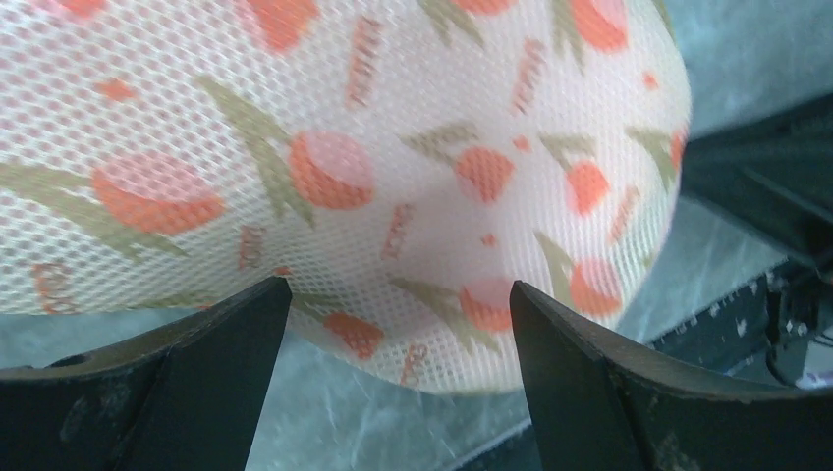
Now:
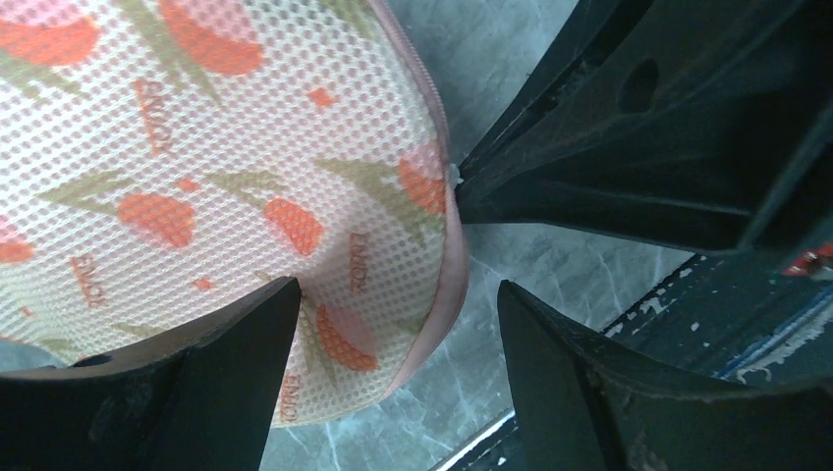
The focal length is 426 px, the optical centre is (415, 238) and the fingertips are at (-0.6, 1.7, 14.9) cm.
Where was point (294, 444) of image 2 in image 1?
[325, 426]
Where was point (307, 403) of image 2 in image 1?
[427, 372]
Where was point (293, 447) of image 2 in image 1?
[322, 430]
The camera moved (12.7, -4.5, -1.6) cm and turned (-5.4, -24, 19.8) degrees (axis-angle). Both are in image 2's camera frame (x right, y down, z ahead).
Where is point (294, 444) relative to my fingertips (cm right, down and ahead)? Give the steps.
Same point in image 1: (325, 426)
Lens distortion: small
Corrected for the turn = (325, 426) rotated by (5.4, 24, -19.8) degrees = (565, 373)
Parallax in x = 565 - 294 = 271 px
Pixels from centre = 565 - 415 = 150 px
Depth = (focal length · move right - pixels from centre · move ahead) / parallax = (426 · 12.7 - 150 · (-1.6)) / 271 = (5410.2 - (-240)) / 271 = 5650.2 / 271 = 20.8 cm
Right of the camera ≈ -6.0 cm
Down from the camera ≈ 10.2 cm
From the fingertips = (right, down, depth) - fingertips = (-6.0, 10.2, 20.8) - (-0.6, 1.7, 14.9) = (-5.4, 8.5, 5.9) cm
Between the fingers? no
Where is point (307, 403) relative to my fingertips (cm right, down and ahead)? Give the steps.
Same point in image 1: (427, 372)
Lens distortion: small
Corrected for the turn = (427, 372) rotated by (5.4, 24, -19.8) degrees = (658, 297)
Parallax in x = 658 - 307 = 351 px
Pixels from centre = 658 - 415 = 243 px
Depth = (focal length · move right - pixels from centre · move ahead) / parallax = (426 · 12.7 - 243 · (-1.6)) / 351 = (5410.2 - (-388.8)) / 351 = 5799 / 351 = 16.5 cm
Right of the camera = (x - centre x) · depth / focal length = (307 - 415) · 16.5 / 426 = -4.2 cm
Down from the camera = (y - centre y) · depth / focal length = (403 - 238) · 16.5 / 426 = 6.4 cm
From the fingertips = (right, down, depth) - fingertips = (-4.2, 6.4, 16.5) - (-0.6, 1.7, 14.9) = (-3.6, 4.7, 1.6) cm
Between the fingers? no
